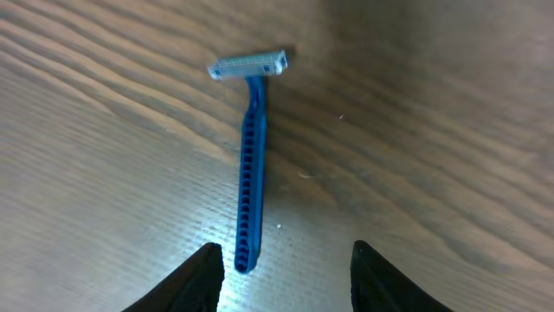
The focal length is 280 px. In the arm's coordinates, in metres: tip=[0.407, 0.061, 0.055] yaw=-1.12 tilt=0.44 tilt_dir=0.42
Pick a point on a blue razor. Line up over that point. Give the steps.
Blue razor: at (249, 174)
Going straight down, the gripper lands at: (275, 214)
Gap right in the image ~ -0.014 m
Gap up in the image ~ 0.024 m
Image right, in the arm's axes = (cos(yaw), sin(yaw)) = (cos(-1.12), sin(-1.12)) = (0.436, -0.900)
Image up, in the arm's axes = (-sin(yaw), cos(yaw)) = (0.900, 0.436)
Move = gap right * image right + gap up * image up = -0.014 * (0.436, -0.900) + 0.024 * (0.900, 0.436) = (0.015, 0.023) m
Goal = tip + move = (0.407, 0.061) + (0.015, 0.023) = (0.422, 0.084) m
Length of the move = sqrt(0.015**2 + 0.023**2) = 0.027 m
Lined up before moving (within 0.02 m)? 0.027 >= 0.02, so no
